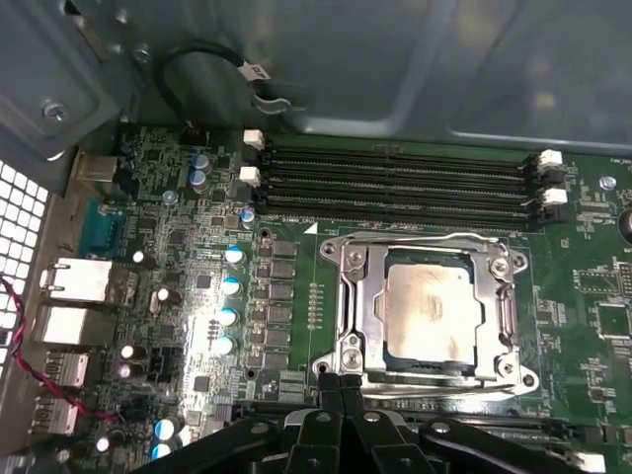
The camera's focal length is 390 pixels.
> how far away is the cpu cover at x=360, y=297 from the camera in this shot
The depth is 181 millimeters.
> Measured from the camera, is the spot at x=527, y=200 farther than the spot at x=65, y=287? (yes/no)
Yes.
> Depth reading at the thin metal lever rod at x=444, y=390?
174 millimeters or so.
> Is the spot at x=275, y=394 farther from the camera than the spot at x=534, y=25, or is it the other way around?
The spot at x=275, y=394.
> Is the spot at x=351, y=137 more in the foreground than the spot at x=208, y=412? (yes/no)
No.
